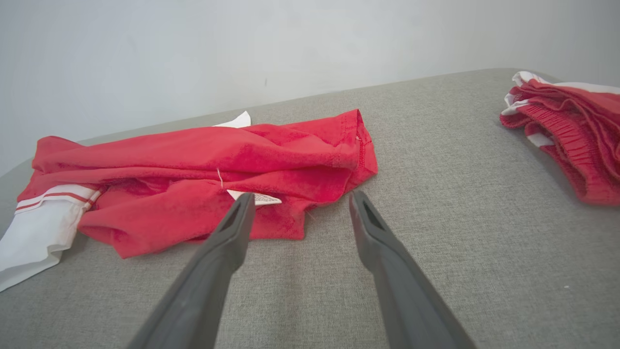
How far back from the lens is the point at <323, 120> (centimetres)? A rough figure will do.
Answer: Roughly 27 centimetres
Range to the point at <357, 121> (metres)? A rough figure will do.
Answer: Roughly 0.26 metres
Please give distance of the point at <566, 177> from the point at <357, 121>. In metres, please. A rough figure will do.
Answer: Roughly 0.19 metres
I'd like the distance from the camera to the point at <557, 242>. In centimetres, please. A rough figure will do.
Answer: Roughly 15 centimetres
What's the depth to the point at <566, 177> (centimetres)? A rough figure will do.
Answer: Roughly 18 centimetres
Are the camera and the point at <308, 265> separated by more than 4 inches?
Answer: Yes
